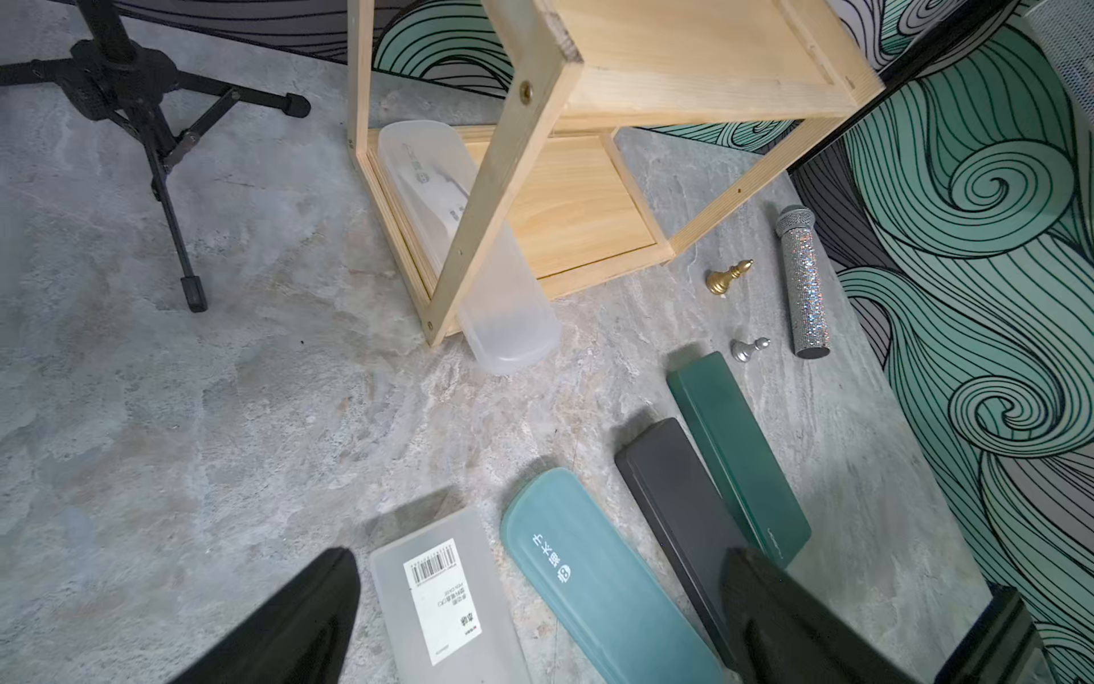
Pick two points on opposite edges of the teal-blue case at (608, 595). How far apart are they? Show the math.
Real span ≈ 7.7 cm
Edges: (566, 628), (647, 566)
Span in the image = √((647 − 566)² + (628 − 566)²) = 102 px
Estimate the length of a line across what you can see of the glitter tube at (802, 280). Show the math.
Real span ≈ 22.6 cm
Edges: (793, 205), (812, 358)
Span in the image = √((812 − 793)² + (358 − 205)²) = 154 px
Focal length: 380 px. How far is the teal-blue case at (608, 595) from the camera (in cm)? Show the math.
Depth = focal length × real span / span in the image = 380 × 7.7 / 102 = 28.7 cm
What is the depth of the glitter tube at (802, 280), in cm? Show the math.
Depth = focal length × real span / span in the image = 380 × 22.6 / 154 = 55.8 cm
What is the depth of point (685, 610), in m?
0.328
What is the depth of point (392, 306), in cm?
30.7
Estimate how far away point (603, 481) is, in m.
0.336
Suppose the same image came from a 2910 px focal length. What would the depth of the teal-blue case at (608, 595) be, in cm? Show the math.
Depth = focal length × real span / span in the image = 2910 × 7.7 / 102 = 219.7 cm
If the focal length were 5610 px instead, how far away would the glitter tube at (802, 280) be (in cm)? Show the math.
Depth = focal length × real span / span in the image = 5610 × 22.6 / 154 = 823.3 cm
